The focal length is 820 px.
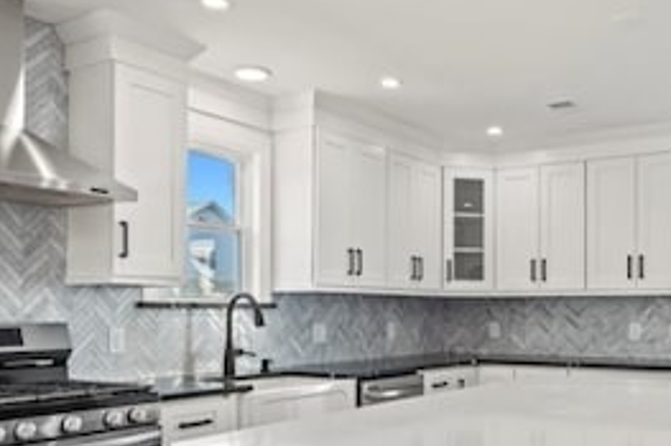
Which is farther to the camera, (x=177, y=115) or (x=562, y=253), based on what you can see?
(x=562, y=253)

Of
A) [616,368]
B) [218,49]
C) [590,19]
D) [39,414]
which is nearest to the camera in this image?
[39,414]

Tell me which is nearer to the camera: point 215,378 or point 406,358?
point 215,378

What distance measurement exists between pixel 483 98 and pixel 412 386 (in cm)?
176

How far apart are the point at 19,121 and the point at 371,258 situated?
7.90ft

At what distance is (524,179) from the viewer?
19.5 ft

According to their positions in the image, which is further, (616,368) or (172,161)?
(616,368)

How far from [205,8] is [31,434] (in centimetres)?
182

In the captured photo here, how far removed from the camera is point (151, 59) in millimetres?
3922

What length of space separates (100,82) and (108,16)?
0.97 ft

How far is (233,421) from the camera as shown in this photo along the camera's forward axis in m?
3.78

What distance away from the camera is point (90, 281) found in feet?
12.3

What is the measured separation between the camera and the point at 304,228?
191 inches

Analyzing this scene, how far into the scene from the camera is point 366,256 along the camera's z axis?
5.24 metres

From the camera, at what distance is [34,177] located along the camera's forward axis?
10.6 feet

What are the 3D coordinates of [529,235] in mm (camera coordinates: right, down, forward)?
(1431, 99, 5867)

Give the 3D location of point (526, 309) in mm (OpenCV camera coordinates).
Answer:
(1503, 682, 6204)

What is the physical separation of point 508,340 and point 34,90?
12.8 feet

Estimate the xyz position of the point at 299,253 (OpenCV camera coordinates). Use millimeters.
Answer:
(-191, 192, 4852)

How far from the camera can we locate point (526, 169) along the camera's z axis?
5.94m

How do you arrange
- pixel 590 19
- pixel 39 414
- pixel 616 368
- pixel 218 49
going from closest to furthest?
1. pixel 39 414
2. pixel 590 19
3. pixel 218 49
4. pixel 616 368

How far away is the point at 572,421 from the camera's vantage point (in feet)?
8.37

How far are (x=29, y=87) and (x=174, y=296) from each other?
1.18 m
